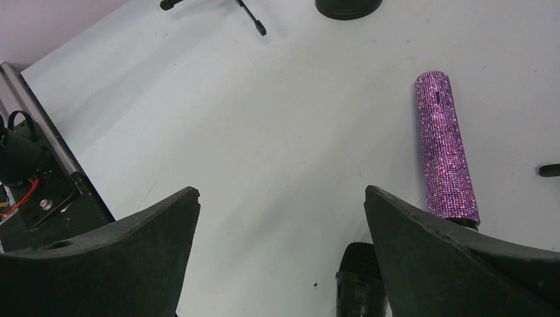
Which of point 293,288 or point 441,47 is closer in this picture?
point 293,288

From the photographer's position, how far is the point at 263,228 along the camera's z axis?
31.5cm

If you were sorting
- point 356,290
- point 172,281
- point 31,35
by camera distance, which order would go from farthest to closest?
point 31,35
point 356,290
point 172,281

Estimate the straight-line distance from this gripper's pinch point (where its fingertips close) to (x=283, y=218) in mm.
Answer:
174

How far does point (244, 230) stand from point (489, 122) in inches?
12.18

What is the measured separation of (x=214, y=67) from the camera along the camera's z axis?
1.473ft

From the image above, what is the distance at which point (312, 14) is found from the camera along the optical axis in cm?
46.9

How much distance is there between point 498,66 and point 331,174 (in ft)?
0.858

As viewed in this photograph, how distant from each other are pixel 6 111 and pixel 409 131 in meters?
0.645

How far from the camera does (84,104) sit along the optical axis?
46.2 cm

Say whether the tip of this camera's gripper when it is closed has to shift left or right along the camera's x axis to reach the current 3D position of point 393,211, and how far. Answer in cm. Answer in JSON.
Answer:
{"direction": "right", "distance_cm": 4.4}

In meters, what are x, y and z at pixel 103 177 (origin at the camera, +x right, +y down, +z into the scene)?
(-0.245, 0.024, 0.385)

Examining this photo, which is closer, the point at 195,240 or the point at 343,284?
the point at 343,284

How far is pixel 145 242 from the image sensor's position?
0.296ft

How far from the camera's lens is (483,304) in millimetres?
64

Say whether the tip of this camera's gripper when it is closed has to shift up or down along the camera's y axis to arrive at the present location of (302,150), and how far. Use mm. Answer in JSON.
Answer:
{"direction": "up", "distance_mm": 28}

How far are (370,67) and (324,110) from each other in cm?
9.6

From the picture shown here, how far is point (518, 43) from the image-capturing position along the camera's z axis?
0.373 m

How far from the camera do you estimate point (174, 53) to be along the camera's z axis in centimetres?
48.3

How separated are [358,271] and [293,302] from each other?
3.11 inches

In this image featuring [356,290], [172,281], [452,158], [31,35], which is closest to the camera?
[172,281]

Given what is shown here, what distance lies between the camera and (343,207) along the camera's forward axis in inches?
12.22

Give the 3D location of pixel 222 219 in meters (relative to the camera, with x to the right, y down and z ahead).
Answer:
(-0.069, 0.069, 0.328)

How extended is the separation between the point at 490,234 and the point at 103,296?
0.324 m

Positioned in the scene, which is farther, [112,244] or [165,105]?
[165,105]

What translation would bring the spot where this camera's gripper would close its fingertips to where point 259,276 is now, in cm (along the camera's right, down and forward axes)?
(-2.3, 10.3, 14.2)

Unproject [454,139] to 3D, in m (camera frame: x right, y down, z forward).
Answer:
(0.174, -0.020, 0.285)
